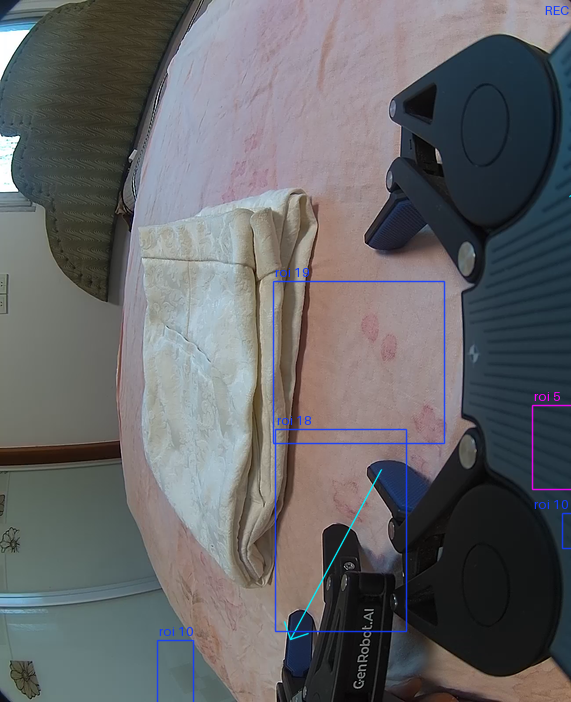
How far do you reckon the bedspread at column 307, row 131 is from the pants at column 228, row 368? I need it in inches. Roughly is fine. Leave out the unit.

7

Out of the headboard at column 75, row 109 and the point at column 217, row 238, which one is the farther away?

headboard at column 75, row 109

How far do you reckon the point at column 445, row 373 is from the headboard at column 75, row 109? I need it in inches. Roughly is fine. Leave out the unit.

59

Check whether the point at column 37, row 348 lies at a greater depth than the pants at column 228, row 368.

yes

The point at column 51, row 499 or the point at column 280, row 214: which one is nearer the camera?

point at column 280, row 214

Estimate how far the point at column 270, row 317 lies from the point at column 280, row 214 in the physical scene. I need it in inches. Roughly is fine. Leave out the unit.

2

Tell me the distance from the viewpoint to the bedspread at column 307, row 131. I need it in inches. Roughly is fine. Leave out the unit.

7

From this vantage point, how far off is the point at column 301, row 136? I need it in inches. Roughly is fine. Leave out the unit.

7

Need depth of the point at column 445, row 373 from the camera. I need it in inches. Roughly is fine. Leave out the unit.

5

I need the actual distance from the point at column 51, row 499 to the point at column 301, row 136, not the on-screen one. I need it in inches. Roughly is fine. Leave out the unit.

56

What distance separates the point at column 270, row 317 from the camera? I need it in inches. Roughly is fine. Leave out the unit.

7

